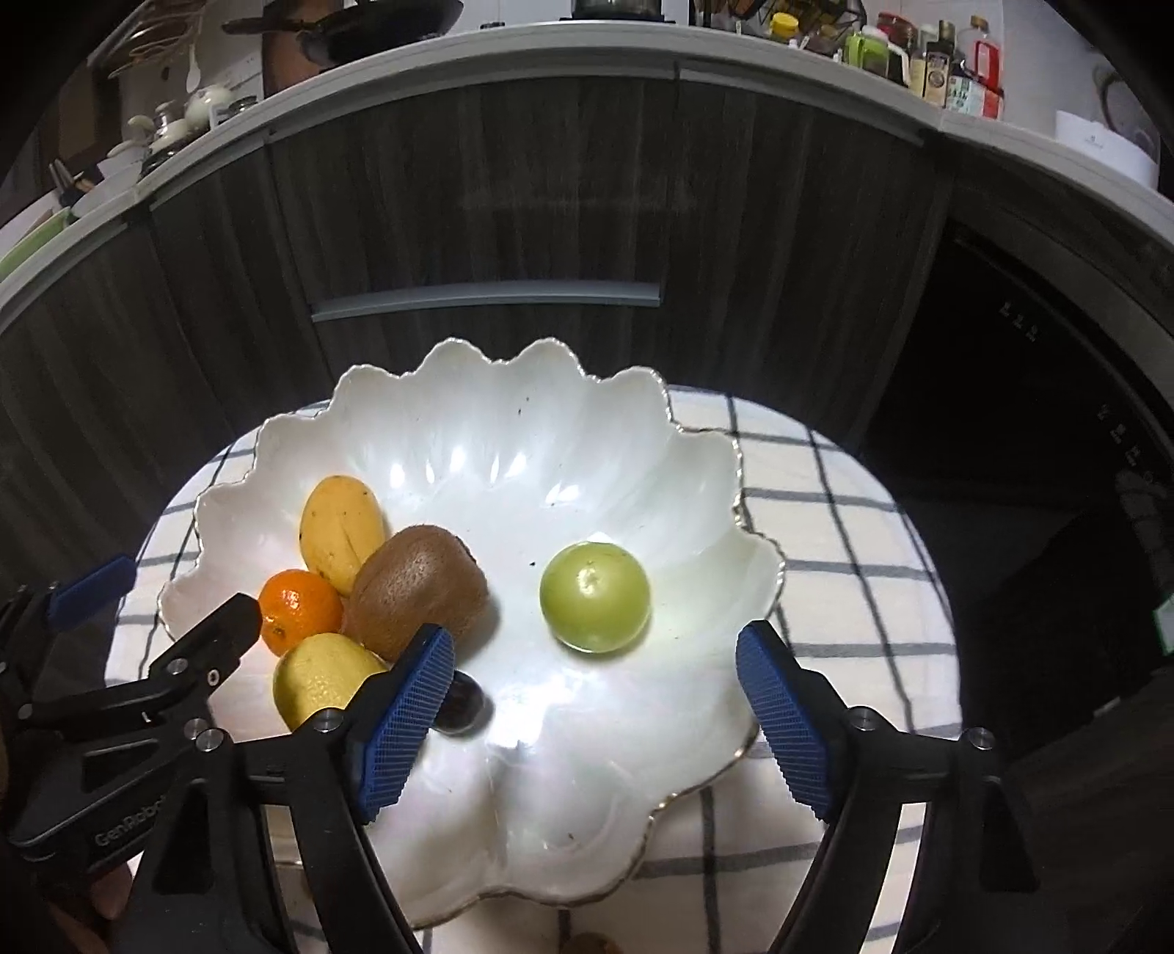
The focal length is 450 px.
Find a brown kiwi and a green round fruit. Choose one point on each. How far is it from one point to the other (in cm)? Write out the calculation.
Brown kiwi: at (422, 577), depth ≈ 17.1 cm
Green round fruit: at (593, 594), depth ≈ 17.6 cm
Gap across the image ≈ 6.9 cm
Depth gap = 17.6 − 17.1 = 0.5 cm
Total distance = √(gap across the image² + depth gap²) = √(6.9² + 0.5²) = 6.9 cm
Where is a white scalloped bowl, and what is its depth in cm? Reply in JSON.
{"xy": [527, 455], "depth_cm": 27.0}
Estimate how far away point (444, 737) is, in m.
0.174
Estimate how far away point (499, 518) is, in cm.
25.4
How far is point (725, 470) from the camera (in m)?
0.194
